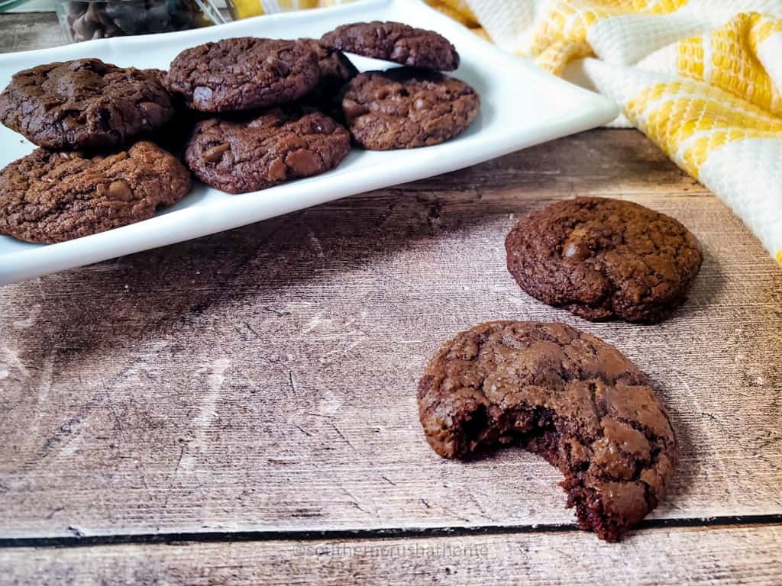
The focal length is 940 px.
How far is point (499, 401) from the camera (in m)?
0.254
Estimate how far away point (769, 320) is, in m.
0.304
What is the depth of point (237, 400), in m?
0.271
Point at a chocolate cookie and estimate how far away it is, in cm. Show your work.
Pixel: (554, 415)
Opposite edges: (437, 354), (672, 474)
Span in the image = sqrt((672 - 437)^2 + (474 - 354)^2) = 264 px
Real span ≈ 7.2 cm
Distance from the camera = focal length * real span / span in the image = 940 * 7.2 / 264 = 25.6 cm
